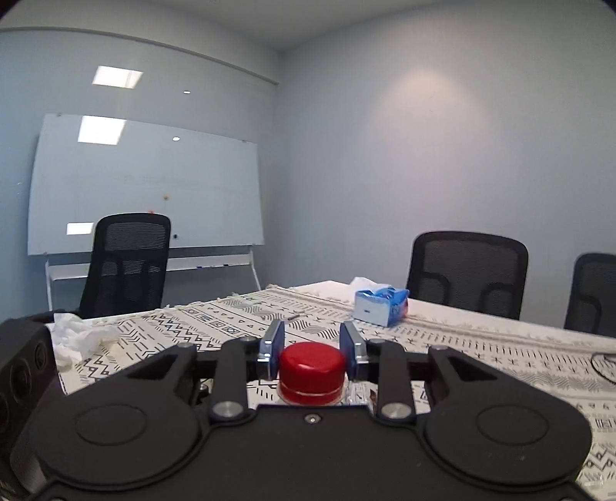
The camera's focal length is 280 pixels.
<question>Give the depth of the point at (227, 30) relative to the camera.</question>
<answer>roughly 2.1 meters</answer>
<question>Give the depth of the point at (465, 103) relative to the camera.</question>
<answer>roughly 1.5 meters</answer>
<question>Tell me the distance from the viewpoint to the point at (500, 241).</question>
<answer>roughly 0.9 meters</answer>
<question>Which is more close to camera, the point at (222, 108) or the point at (304, 312)?</question>
<answer>the point at (304, 312)</answer>
<question>Which is farther away in this picture, the point at (397, 267) or the point at (245, 73)?</question>
<answer>the point at (245, 73)</answer>
<question>What's the 3D distance the point at (397, 267) to the point at (500, 241)?</question>
<answer>roughly 1.0 meters</answer>
